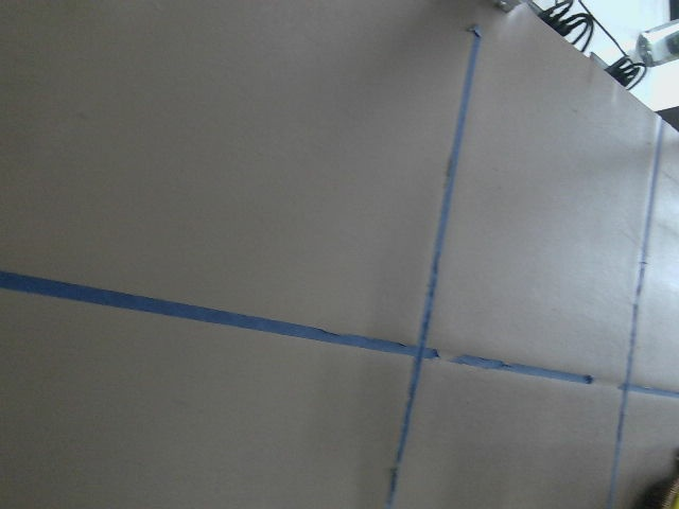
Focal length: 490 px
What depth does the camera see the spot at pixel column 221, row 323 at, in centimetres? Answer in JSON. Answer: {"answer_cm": 37.0}
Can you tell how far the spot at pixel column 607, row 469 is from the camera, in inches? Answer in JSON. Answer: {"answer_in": 27.7}
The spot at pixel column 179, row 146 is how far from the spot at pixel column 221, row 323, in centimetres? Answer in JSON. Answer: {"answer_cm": 13.3}
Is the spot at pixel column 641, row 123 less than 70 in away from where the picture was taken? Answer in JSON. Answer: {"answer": true}
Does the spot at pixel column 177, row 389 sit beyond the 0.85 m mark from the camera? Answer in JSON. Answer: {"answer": false}
